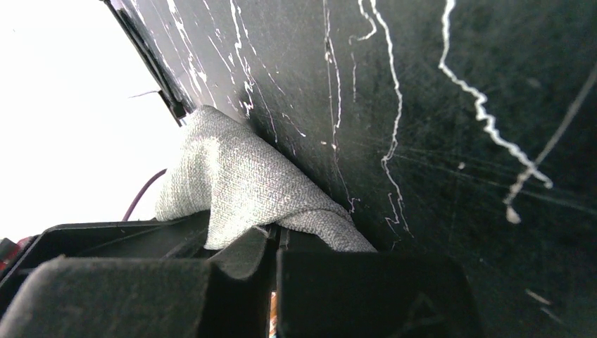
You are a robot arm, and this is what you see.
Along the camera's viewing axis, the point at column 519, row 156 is 4.0 centimetres out.
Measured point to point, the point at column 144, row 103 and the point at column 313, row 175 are 55.4 centimetres apart.
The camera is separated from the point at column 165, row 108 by 59.8 centimetres.
